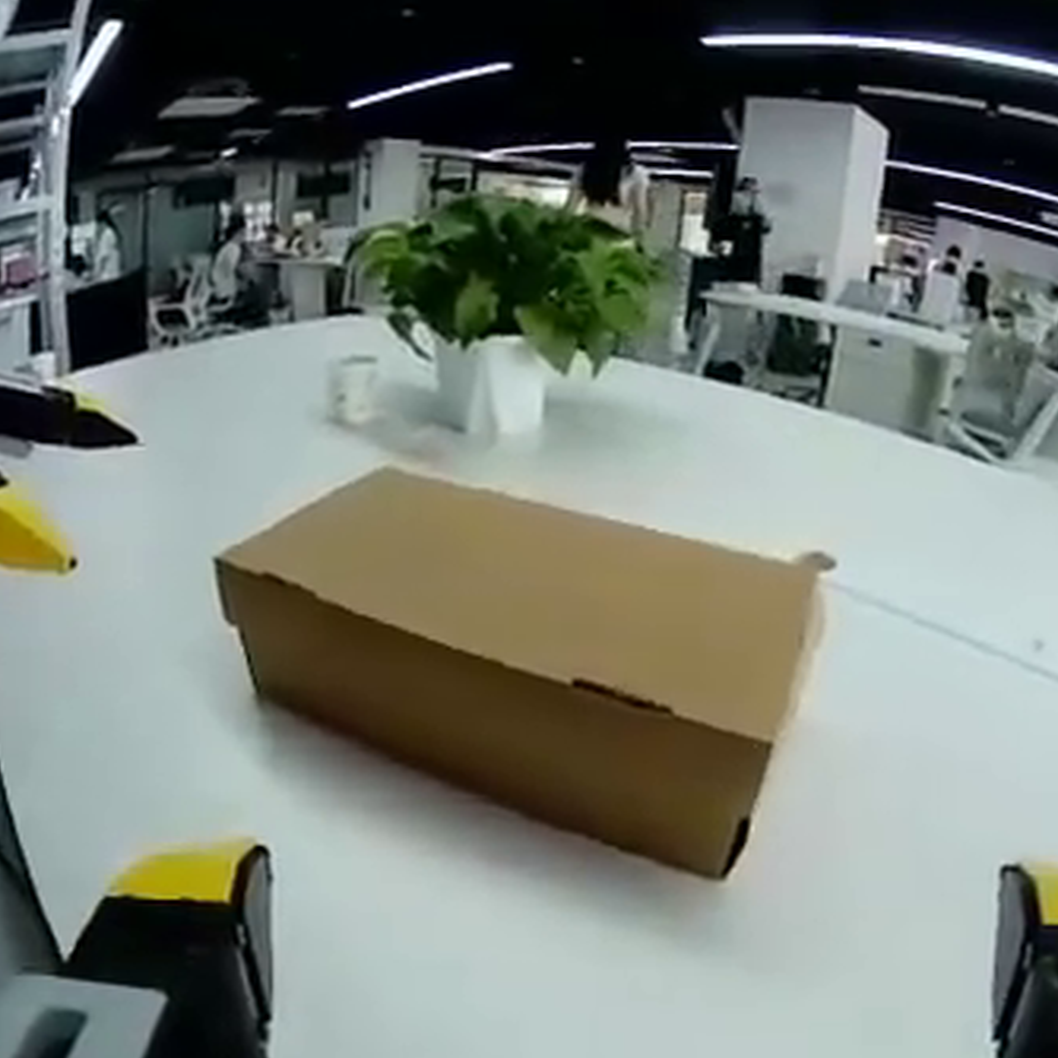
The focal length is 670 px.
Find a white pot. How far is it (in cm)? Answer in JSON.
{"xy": [489, 381], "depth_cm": 77.1}
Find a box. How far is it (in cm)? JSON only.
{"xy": [587, 669], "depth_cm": 26.1}
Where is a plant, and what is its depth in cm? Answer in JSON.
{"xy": [483, 270], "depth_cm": 69.5}
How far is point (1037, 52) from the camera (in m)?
2.462
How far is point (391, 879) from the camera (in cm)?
25.5
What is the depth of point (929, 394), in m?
3.216
